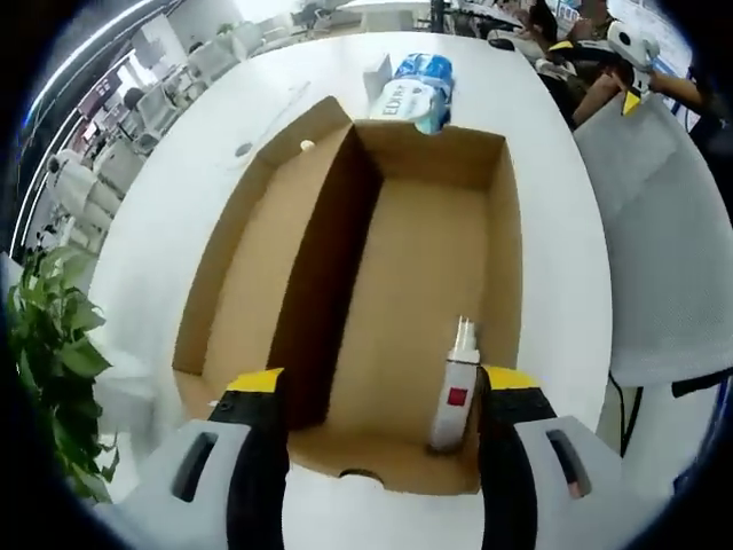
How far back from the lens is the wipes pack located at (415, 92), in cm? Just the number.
25.5
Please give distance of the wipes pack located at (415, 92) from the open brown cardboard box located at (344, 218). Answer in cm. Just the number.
20.2
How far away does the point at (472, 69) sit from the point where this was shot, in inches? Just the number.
15.5
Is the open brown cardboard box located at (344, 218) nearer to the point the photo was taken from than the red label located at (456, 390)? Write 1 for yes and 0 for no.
0
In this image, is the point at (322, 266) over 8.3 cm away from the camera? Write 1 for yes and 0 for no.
1
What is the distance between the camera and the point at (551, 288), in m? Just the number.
0.215
